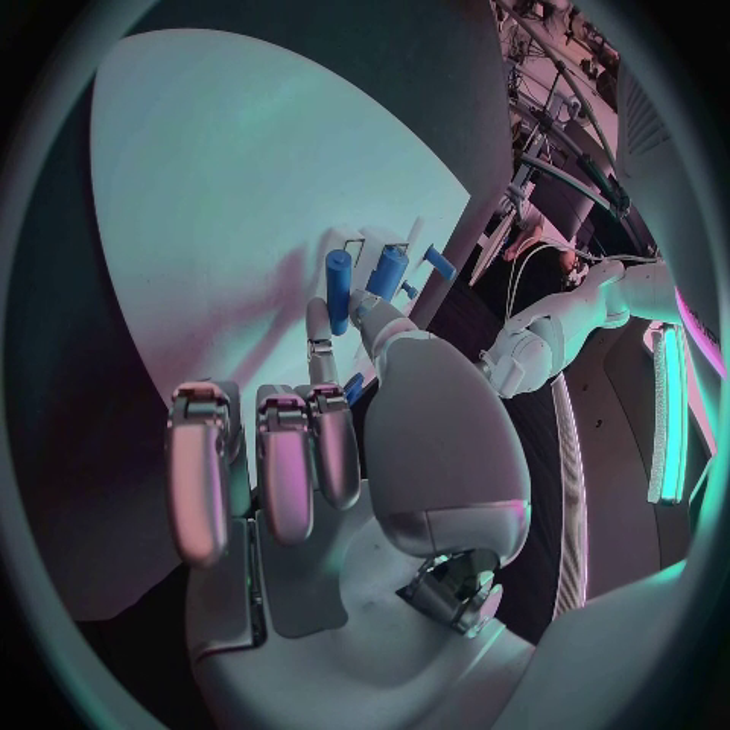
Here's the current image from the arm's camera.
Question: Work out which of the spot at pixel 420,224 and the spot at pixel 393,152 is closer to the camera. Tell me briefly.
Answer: The spot at pixel 393,152 is nearer the lens.

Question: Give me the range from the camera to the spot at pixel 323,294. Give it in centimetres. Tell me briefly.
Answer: It's roughly 13.9 centimetres from the lens.

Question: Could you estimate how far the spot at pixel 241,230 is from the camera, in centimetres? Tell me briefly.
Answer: The spot at pixel 241,230 sits about 7.2 centimetres away.

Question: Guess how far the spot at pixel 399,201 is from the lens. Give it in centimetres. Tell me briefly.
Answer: It's roughly 14.3 centimetres from the lens.

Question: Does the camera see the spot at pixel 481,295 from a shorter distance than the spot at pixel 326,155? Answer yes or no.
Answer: No

